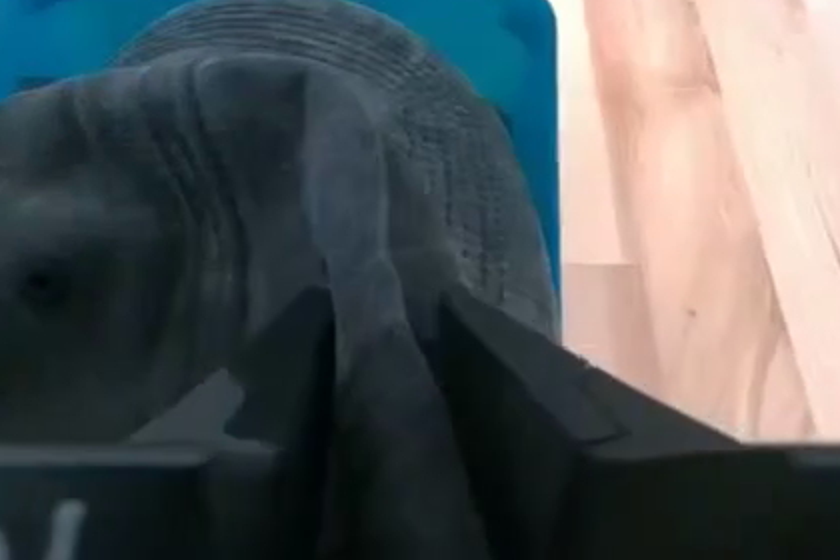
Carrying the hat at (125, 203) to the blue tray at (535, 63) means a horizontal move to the right in the frame.
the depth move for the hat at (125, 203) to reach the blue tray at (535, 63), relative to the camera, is farther
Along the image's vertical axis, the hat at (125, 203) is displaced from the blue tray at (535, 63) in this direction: down.
